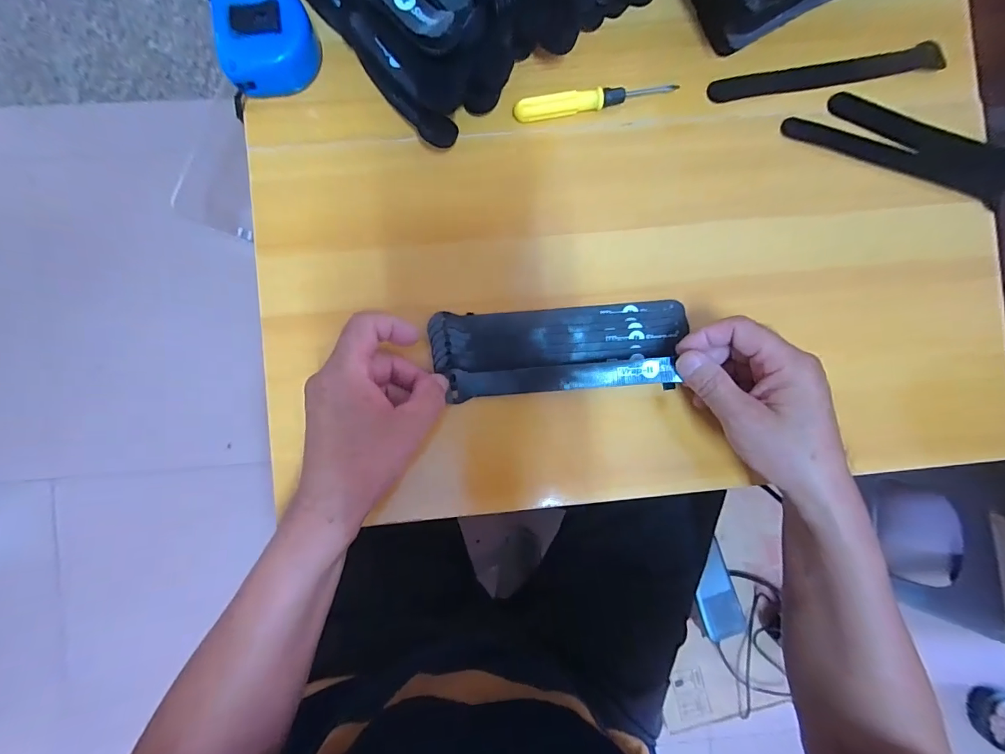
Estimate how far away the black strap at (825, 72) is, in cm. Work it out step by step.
Edges: (707, 91), (942, 54)
Physical size across the line of sight ≈ 19.4 cm
Size in the image = sqrt((942 - 707)^2 + (91 - 54)^2) = 238 px
Focal length ≈ 430 px
Depth = focal length * physical size / size in the image = 430 * 19.4 / 238 = 35.1 cm
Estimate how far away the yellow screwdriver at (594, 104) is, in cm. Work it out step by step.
Edges: (513, 114), (679, 86)
Physical size across the line of sight ≈ 13.3 cm
Size in the image = sqrt((679 - 513)^2 + (114 - 86)^2) = 168 px
Depth = focal length * physical size / size in the image = 430 * 13.3 / 168 = 34.0 cm
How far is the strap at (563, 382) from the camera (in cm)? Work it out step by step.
Edges: (449, 386), (676, 371)
Physical size across the line of sight ≈ 17.8 cm
Size in the image = sqrt((676 - 449)^2 + (386 - 371)^2) = 227 px
Depth = focal length * physical size / size in the image = 430 * 17.8 / 227 = 33.7 cm
